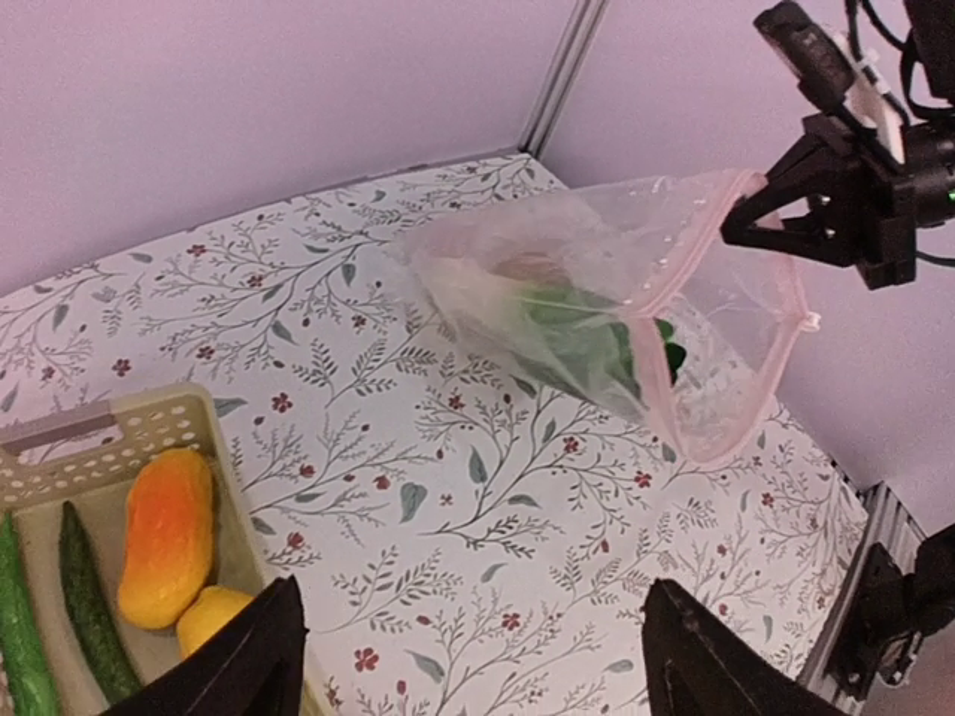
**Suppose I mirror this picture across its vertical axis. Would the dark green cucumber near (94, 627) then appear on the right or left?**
right

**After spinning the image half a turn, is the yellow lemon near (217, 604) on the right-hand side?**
yes

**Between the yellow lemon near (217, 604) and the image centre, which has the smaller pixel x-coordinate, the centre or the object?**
the object

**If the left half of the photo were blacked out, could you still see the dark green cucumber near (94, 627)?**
no

